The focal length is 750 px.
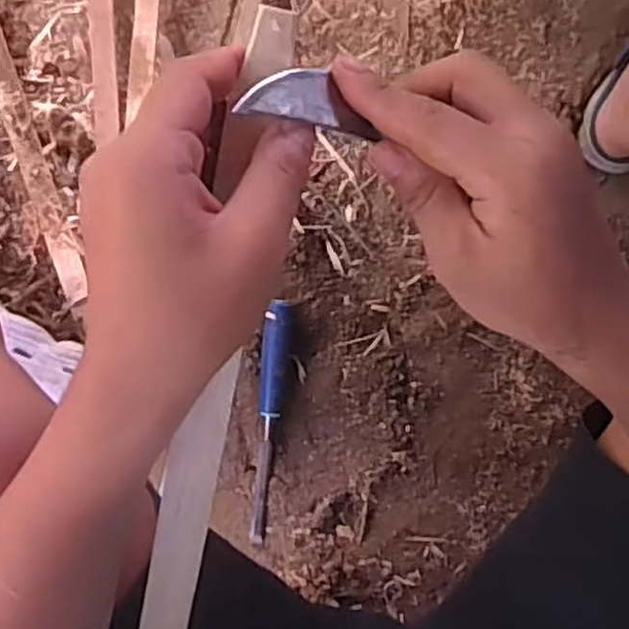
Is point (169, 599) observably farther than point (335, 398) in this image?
No

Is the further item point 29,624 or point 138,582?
point 138,582

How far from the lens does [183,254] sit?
24.2 centimetres

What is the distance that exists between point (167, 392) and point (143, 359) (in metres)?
0.01

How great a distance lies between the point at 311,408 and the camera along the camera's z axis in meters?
0.74

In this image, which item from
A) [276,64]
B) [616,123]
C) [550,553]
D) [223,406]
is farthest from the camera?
[616,123]

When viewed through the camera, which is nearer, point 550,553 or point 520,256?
point 520,256

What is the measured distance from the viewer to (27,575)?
10.65 inches

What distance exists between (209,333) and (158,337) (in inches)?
0.67

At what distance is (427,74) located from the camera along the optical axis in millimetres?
298

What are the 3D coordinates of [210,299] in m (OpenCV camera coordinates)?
(-0.034, -0.005, 0.245)

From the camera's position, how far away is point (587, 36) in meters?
0.77

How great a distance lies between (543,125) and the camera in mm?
283

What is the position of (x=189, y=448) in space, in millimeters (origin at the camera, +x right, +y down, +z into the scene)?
(-54, 58, 321)

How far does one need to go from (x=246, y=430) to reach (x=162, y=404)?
47.3 cm

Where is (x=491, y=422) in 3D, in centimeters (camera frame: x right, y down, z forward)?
(18.0, 10.9, 75.6)

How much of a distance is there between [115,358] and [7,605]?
0.10m

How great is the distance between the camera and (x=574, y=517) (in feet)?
1.58

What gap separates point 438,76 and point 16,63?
53.4cm

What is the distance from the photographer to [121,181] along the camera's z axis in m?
0.24

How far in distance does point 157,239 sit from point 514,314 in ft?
0.46

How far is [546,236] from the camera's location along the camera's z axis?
0.893 feet

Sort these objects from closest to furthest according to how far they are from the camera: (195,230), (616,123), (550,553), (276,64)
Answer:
(195,230)
(276,64)
(550,553)
(616,123)
